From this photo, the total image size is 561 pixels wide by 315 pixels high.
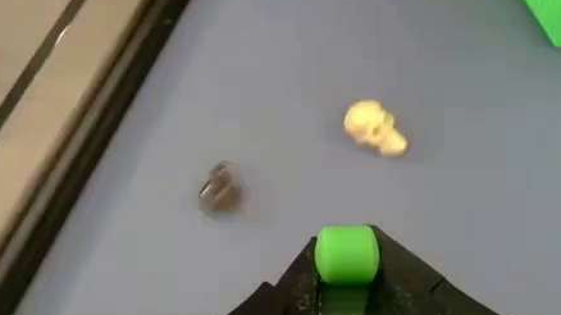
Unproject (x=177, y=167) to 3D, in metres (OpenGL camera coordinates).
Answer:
(-0.059, -0.006, -0.240)

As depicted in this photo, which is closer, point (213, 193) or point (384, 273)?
point (384, 273)

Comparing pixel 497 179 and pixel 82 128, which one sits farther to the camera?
pixel 82 128

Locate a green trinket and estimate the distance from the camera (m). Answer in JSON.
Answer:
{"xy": [347, 251], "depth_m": 0.084}

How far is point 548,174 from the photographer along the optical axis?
0.195 metres

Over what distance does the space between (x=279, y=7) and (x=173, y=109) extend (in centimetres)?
9.8

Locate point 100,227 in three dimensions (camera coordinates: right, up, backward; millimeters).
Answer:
(-102, -40, -232)

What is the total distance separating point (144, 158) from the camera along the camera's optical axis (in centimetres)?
24.8

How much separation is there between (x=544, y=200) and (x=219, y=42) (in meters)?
0.208

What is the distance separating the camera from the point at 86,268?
8.76 inches

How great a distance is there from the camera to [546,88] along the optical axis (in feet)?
0.707

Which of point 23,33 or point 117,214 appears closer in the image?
point 117,214

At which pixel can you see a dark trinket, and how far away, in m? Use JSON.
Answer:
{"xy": [218, 187], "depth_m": 0.214}

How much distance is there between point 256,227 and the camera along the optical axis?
0.213 m

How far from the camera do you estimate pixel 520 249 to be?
18.3 cm

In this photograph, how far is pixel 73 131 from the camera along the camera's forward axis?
24.8 centimetres

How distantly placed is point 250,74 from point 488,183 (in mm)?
148

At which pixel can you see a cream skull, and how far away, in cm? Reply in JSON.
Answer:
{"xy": [373, 126], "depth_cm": 21.2}

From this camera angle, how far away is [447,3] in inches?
9.99
